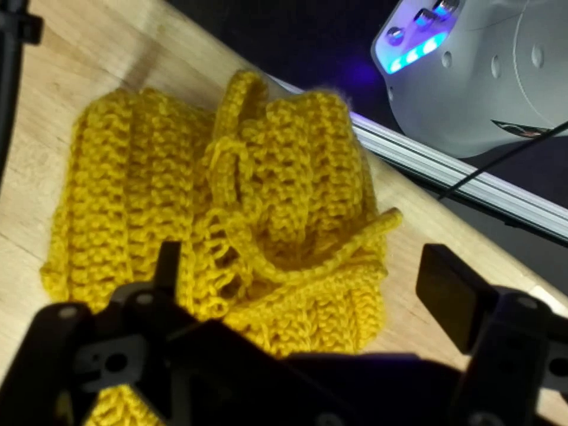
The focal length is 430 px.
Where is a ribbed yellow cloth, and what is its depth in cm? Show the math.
Pixel: (239, 181)
Edge pixels: (68, 169), (384, 241)
Size in pixels = √((384 − 68)² + (241 − 169)²) = 324 px
True size ≈ 15.2 cm
Distance from the camera = focal length × true size ÷ size in pixels = 430 × 15.2 ÷ 324 = 20.2 cm
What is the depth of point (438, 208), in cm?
25.0
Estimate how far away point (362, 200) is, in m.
0.20
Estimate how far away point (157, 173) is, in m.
0.18
